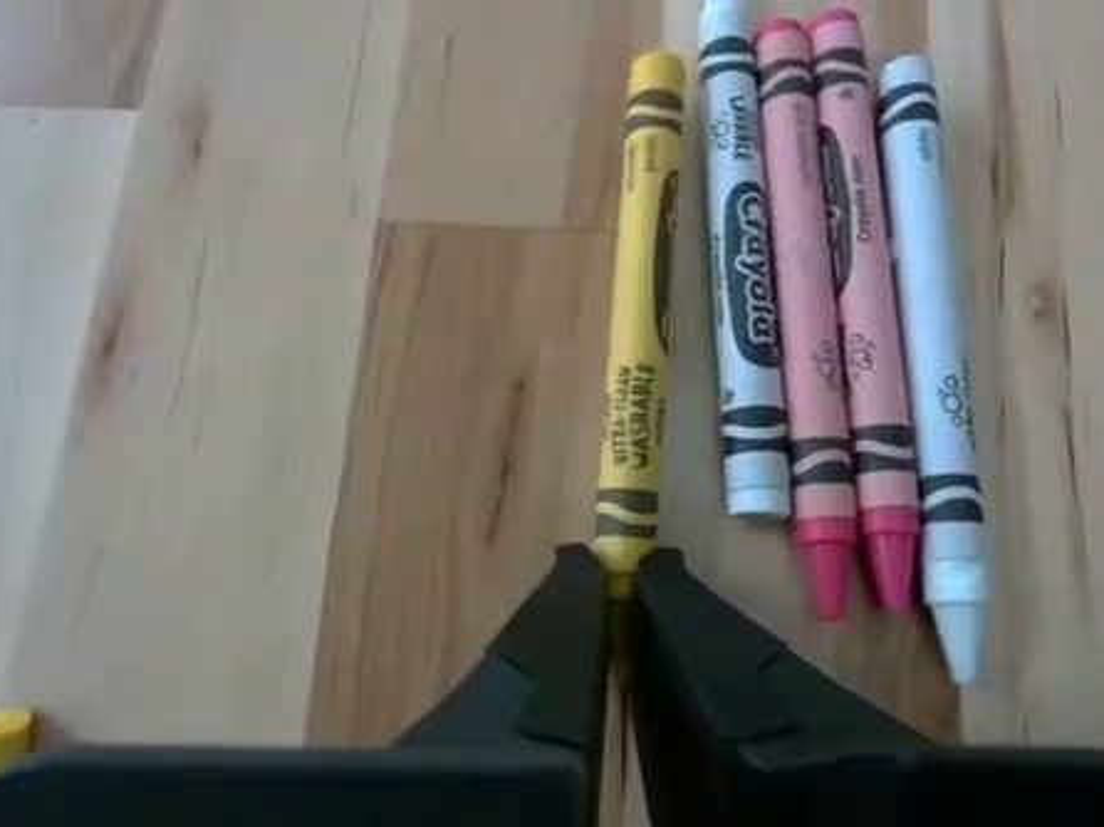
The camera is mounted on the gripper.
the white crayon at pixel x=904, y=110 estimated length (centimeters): 9.3
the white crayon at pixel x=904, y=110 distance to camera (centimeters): 12.1
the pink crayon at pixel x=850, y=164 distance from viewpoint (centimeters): 12.2
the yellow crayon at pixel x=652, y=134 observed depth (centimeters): 11.8
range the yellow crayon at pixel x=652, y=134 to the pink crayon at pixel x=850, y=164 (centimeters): 3.1
